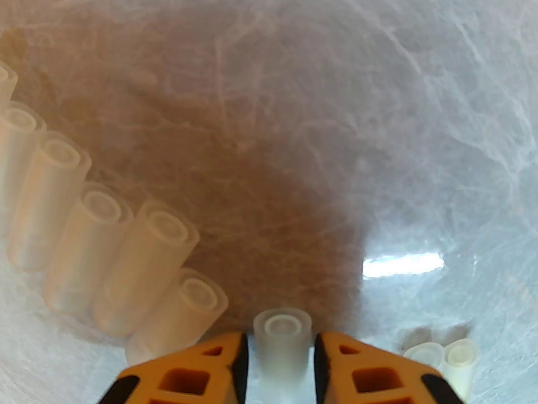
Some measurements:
Query: Give the lateral move that would center the gripper on the translucent whitish plastic tube cap located at (282, 330).
Result: Right 0.8 cm
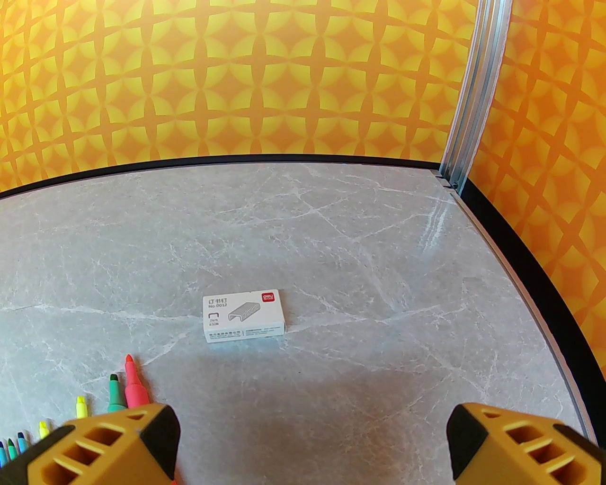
Query: Give the lateral move that would center the gripper on the yellow pen located at (81, 403).
Result: Left 14.9 cm
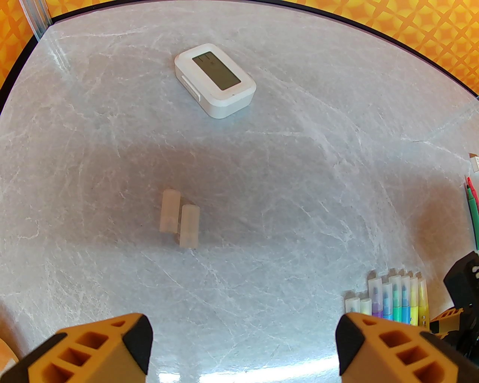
Query: Give the lateral move that would center the gripper on the pen cap located at (394, 279).
Result: Right 18.6 cm
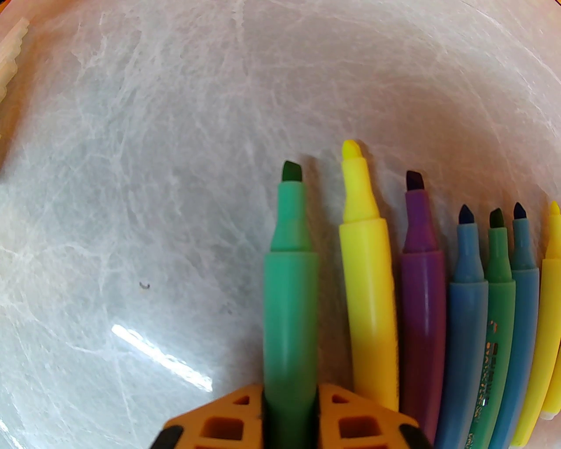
Query: Give the lateral move that would center the gripper on the yellow pen located at (363, 231).
Result: Right 2.0 cm
